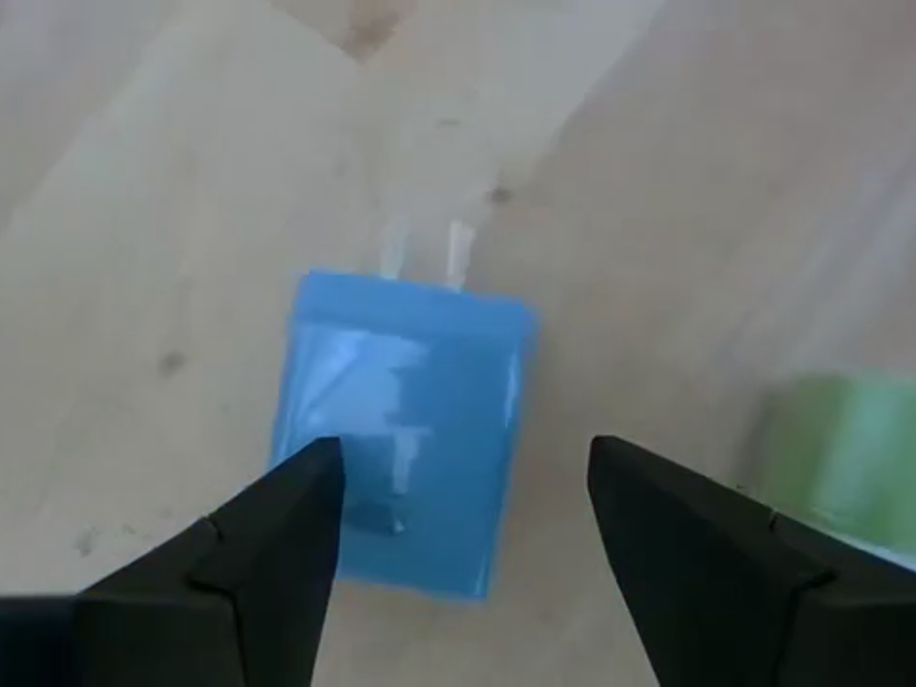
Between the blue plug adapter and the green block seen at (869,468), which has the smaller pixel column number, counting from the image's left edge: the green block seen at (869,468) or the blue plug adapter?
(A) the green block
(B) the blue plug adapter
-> (B) the blue plug adapter
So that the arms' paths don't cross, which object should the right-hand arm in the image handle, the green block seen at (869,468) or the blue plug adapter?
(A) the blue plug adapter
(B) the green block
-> (B) the green block
